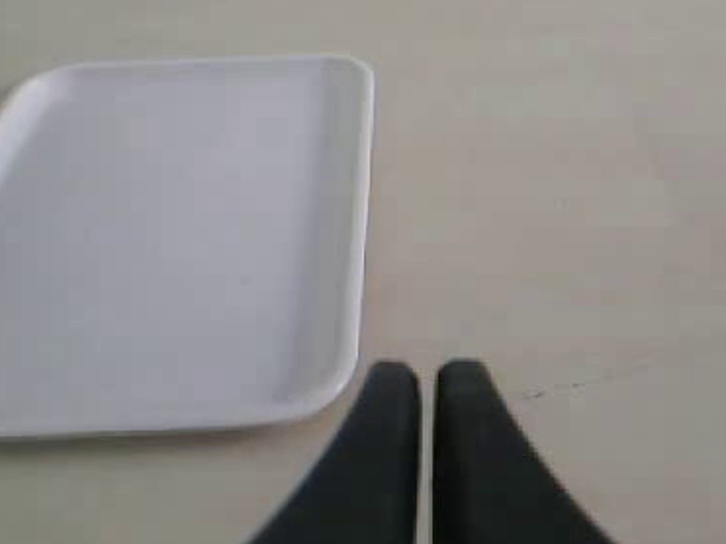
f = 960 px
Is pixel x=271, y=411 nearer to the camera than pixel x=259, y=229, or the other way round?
pixel x=271, y=411
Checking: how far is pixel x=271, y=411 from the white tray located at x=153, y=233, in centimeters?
13.1
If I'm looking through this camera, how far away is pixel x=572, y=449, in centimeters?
33.5
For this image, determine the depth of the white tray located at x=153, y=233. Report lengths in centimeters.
44.8
